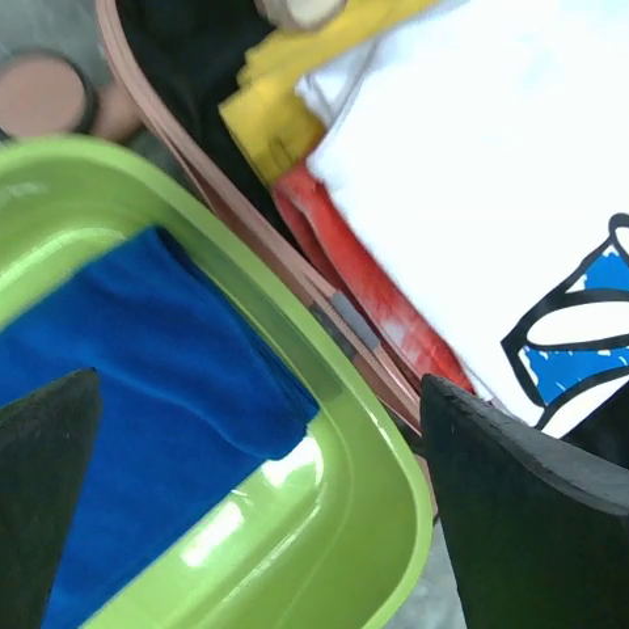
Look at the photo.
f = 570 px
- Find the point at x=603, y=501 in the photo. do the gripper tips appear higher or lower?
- The gripper tips are higher in the photo.
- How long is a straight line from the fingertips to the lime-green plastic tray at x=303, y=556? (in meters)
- Roughly 0.22 meters.
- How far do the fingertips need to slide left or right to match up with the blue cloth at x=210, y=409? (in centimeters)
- 3 centimeters to the left, approximately.
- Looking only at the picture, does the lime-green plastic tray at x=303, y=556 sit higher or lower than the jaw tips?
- In the picture, the lime-green plastic tray at x=303, y=556 appears lower than the jaw tips.
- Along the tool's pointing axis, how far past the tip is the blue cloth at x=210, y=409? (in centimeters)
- Close to 7 centimeters.
